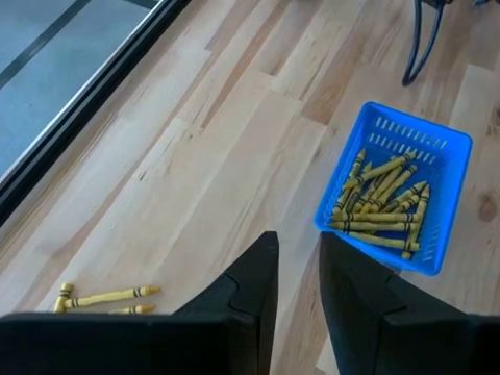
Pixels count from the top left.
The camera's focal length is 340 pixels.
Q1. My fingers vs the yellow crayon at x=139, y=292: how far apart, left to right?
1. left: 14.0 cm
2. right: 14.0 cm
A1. 1

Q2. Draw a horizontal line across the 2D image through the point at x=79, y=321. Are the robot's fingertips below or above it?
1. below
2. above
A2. 2

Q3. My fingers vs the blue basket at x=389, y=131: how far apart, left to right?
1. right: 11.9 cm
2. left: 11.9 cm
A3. 1

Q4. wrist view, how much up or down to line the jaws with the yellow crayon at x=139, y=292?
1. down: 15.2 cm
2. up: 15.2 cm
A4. 1

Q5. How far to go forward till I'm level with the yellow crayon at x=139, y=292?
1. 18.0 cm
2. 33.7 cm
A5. 1

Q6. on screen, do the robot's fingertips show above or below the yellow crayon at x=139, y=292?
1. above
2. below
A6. 1

